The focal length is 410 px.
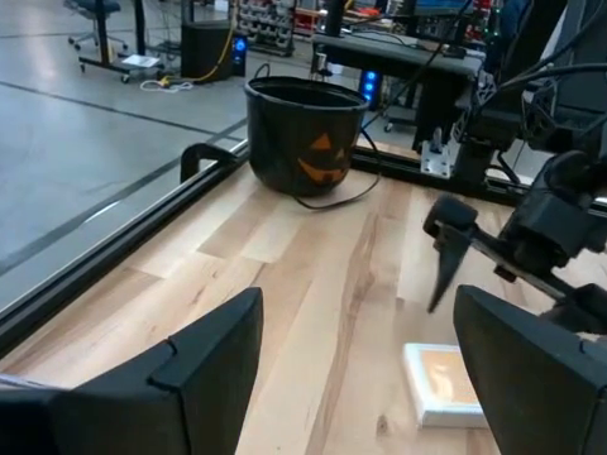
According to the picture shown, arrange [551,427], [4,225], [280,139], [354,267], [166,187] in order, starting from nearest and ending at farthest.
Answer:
[551,427] < [354,267] < [280,139] < [4,225] < [166,187]

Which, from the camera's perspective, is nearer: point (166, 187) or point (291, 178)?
point (291, 178)

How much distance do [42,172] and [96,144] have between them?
461 millimetres

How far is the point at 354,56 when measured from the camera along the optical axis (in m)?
1.13

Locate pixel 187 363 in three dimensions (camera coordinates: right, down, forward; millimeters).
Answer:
(-19, 22, 67)

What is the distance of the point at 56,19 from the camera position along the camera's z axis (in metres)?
5.47

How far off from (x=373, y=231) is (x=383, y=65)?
743mm

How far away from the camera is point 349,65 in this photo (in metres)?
1.15

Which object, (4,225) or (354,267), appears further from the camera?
(4,225)

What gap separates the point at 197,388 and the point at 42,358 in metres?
0.30

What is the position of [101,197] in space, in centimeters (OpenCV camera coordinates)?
(-102.0, -15.1, 212.7)

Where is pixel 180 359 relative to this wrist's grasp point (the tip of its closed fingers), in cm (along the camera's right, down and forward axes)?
(-3.6, 0.2, -4.0)

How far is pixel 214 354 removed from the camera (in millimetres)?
73

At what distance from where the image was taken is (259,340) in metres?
0.10

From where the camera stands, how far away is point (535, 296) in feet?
1.48

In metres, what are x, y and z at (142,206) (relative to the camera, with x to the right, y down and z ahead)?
(-0.807, -0.105, 2.102)

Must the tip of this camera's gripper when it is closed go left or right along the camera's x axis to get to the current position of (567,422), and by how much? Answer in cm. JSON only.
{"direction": "right", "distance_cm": 2.5}

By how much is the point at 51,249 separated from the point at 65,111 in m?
1.75

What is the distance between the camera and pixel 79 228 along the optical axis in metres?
1.88

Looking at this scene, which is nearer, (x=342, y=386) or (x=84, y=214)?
(x=342, y=386)

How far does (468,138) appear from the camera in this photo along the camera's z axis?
64.5cm

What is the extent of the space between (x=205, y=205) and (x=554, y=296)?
405 millimetres

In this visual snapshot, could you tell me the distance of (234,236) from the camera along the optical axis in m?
0.48

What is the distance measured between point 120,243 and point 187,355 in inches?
14.85

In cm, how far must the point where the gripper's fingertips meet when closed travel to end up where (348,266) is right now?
35.1

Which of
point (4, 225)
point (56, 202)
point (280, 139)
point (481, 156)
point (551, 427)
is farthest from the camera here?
point (56, 202)

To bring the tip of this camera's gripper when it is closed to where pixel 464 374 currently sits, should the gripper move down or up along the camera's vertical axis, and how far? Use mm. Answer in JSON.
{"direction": "down", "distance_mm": 103}
